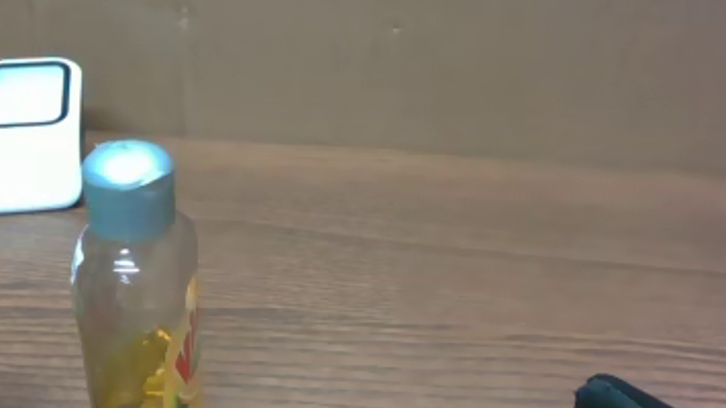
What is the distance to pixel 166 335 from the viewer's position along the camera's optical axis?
228 millimetres

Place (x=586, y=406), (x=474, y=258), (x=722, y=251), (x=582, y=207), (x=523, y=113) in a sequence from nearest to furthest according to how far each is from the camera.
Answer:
(x=586, y=406) < (x=474, y=258) < (x=722, y=251) < (x=582, y=207) < (x=523, y=113)

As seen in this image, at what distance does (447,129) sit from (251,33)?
0.20 meters

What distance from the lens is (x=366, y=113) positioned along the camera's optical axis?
24.52 inches

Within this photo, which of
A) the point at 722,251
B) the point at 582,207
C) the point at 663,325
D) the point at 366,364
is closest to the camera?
the point at 366,364

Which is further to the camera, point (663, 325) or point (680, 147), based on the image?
point (680, 147)

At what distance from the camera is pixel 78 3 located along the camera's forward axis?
57.6 cm

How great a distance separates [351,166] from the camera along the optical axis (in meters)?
0.60

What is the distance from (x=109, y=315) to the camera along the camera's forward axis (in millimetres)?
220

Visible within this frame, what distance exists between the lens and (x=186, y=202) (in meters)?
0.52

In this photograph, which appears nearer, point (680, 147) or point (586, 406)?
point (586, 406)

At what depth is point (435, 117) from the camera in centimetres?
62.4

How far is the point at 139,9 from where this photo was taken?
57.9cm

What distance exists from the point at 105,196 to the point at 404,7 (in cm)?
42.4

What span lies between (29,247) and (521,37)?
1.426ft

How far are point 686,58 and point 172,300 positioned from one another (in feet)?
1.71

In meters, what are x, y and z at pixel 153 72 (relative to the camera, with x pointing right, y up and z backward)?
(-0.200, 0.126, -0.607)

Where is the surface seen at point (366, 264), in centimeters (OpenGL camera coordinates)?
(0.0, -4.1, -46.4)

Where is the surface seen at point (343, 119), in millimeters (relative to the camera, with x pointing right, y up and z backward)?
(-20, 80, -626)

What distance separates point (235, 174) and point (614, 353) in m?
0.32

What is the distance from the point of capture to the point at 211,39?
1.941 feet

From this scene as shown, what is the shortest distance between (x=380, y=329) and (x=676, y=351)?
0.17 m
